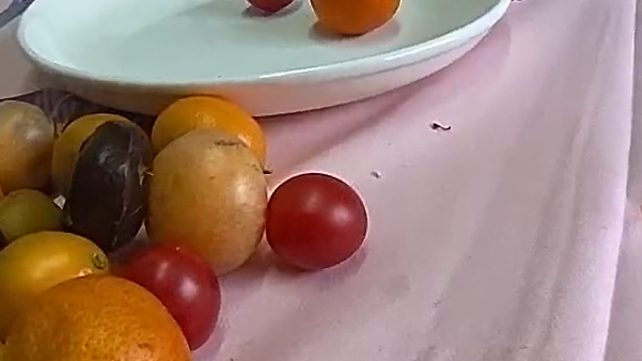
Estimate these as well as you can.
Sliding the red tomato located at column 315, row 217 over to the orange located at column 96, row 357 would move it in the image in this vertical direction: down.
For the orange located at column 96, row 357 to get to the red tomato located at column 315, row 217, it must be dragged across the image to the right.
